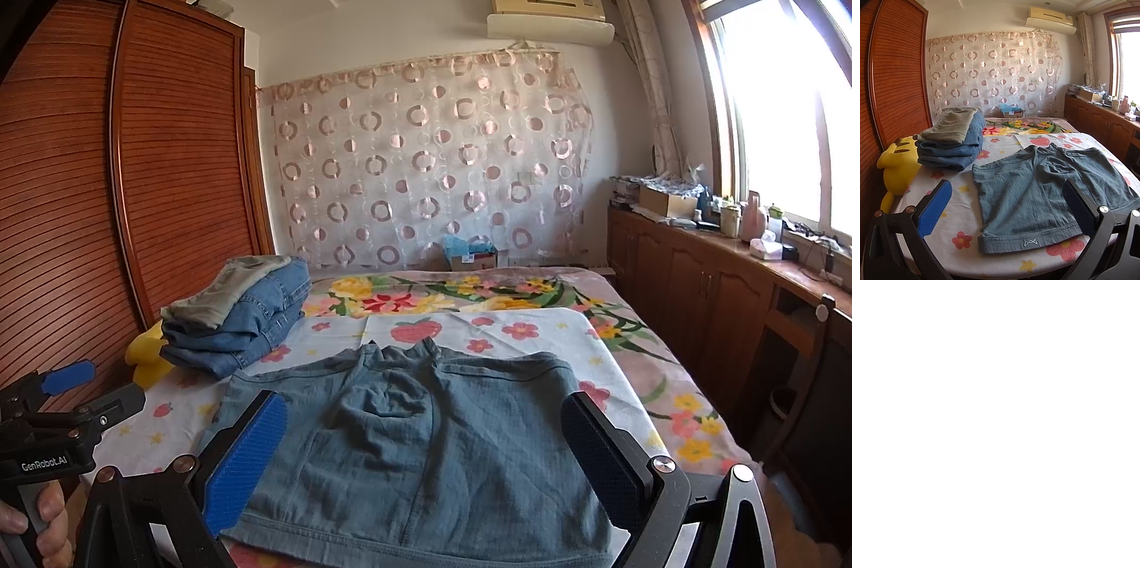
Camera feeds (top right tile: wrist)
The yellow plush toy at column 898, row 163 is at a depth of 45 cm.
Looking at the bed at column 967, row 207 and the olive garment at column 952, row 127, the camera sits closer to the bed.
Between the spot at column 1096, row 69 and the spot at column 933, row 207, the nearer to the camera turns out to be the spot at column 933, row 207.
